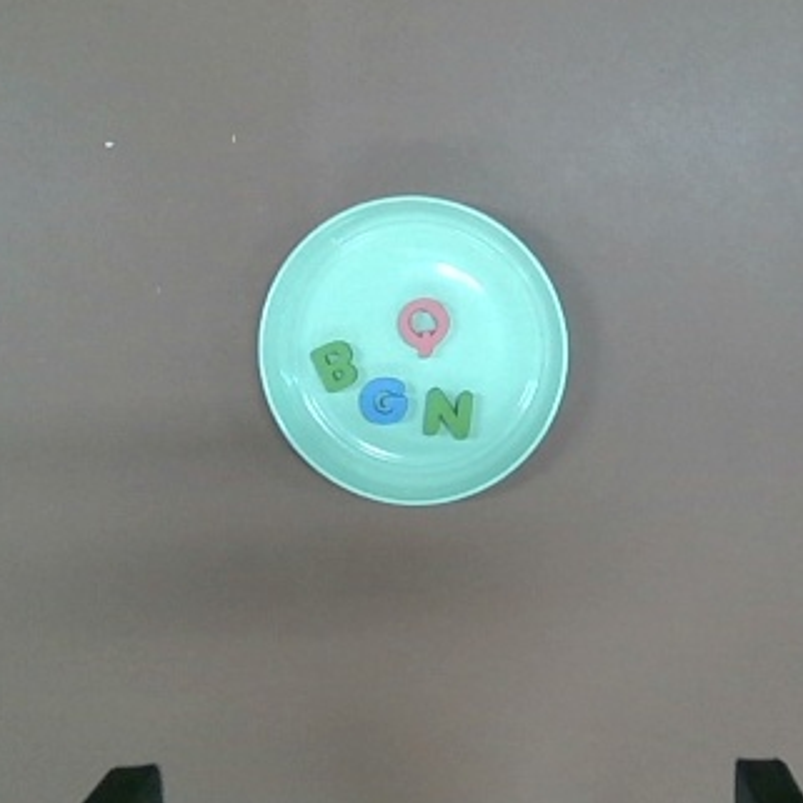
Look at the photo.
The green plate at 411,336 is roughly 19.8 cm across.
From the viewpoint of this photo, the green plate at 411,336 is 63.9 cm away.
